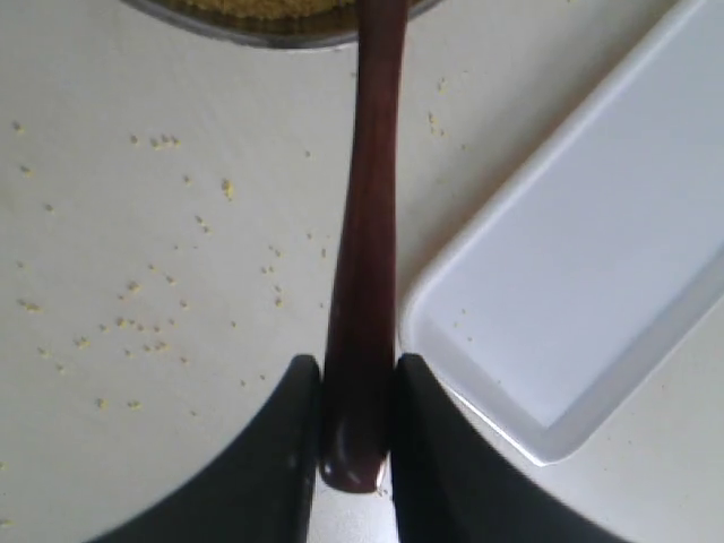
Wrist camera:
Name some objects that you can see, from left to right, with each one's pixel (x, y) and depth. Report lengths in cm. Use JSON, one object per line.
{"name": "yellow grain crumb", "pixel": [227, 188], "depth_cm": 19.6}
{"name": "metal bowl", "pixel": [335, 27], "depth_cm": 12.7}
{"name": "white plastic tray", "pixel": [600, 255], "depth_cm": 29.8}

